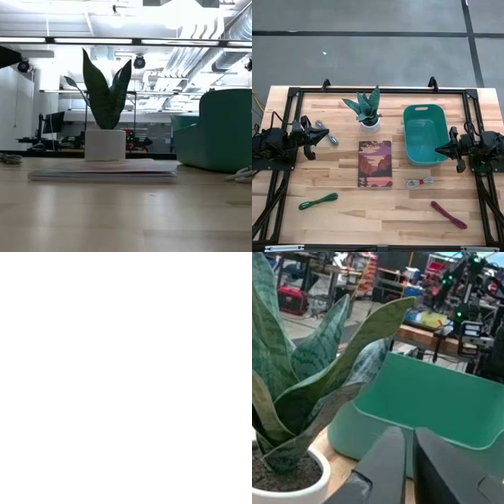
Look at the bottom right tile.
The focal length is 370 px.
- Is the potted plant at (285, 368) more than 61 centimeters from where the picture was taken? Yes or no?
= No.
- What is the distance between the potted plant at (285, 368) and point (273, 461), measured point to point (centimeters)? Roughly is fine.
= 8
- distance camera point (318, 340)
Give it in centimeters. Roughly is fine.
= 30
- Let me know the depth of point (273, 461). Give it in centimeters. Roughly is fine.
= 30
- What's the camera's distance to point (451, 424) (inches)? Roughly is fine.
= 24
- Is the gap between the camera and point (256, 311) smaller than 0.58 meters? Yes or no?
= Yes.
